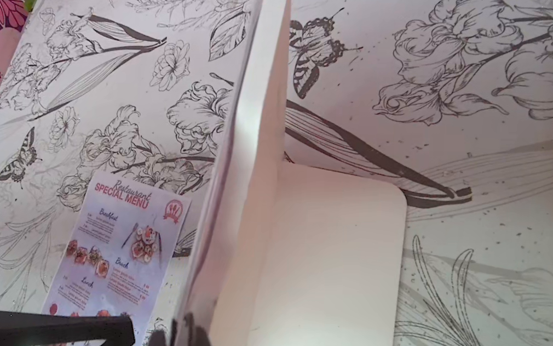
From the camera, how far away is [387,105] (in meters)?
0.341

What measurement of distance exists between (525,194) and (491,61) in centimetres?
9.8

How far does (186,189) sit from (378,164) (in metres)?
0.173

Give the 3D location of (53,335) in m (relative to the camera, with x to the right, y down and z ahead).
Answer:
(-0.110, 0.076, 0.168)

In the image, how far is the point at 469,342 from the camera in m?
0.280

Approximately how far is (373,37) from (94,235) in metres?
0.337

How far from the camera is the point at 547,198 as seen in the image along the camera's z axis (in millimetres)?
295

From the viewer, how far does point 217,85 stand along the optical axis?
395 mm

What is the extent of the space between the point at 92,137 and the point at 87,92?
0.235 ft

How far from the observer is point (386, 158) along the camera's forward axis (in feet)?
1.073

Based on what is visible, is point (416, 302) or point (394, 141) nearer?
point (416, 302)

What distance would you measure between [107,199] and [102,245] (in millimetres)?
47

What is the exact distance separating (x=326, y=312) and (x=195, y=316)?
21.8cm

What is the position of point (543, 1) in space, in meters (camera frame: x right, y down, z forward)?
(0.192, -0.122, 0.335)

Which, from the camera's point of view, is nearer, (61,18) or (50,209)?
(50,209)

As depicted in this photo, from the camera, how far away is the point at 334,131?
0.345 m

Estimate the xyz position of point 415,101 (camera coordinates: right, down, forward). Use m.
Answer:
(0.106, -0.056, 0.336)

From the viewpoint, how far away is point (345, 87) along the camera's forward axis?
356 mm

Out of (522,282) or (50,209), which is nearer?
(522,282)

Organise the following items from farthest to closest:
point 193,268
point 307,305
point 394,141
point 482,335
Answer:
point 394,141, point 307,305, point 482,335, point 193,268

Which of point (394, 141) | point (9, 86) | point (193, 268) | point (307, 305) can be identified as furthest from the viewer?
point (9, 86)

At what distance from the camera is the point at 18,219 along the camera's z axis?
420mm

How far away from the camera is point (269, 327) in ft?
1.013
